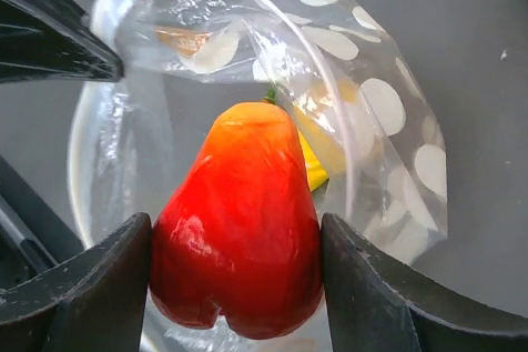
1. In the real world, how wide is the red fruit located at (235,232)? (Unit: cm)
5.0
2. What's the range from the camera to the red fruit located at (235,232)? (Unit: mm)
127
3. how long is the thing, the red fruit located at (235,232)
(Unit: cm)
7.6
